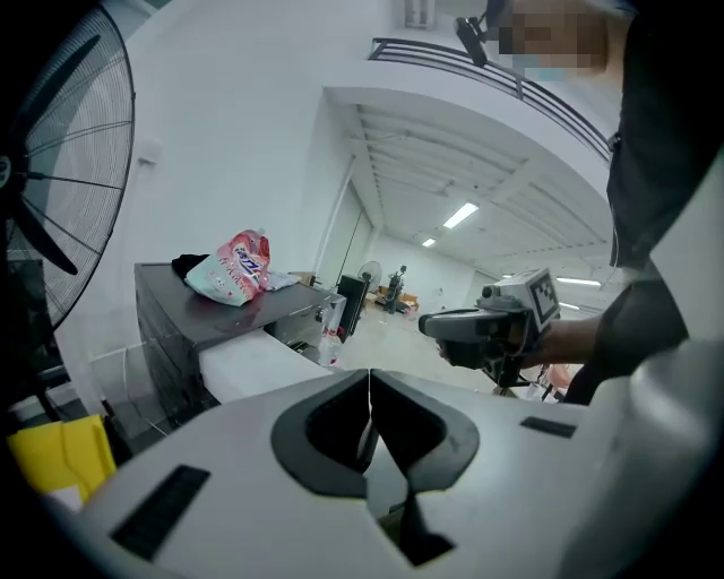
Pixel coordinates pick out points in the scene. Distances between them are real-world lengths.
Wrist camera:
Question: How far does point (439, 188) sit from point (279, 356)? Roughly is fine.
Answer: 316 cm.

Question: Estimate the true distance between point (449, 296) and point (447, 189). Roughly is fine.
Answer: 365 cm.

Question: camera distance: point (447, 189) less than point (279, 356)? Write 1 for yes and 0 for no.
Answer: 0

